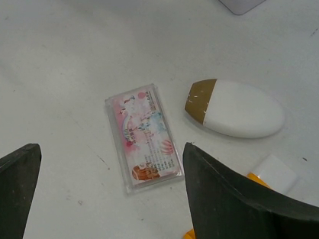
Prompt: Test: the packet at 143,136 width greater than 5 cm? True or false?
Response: True

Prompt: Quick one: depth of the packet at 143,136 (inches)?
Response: 13.0 in

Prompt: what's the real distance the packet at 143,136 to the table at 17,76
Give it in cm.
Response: 21.6 cm

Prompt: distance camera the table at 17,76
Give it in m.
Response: 0.428 m

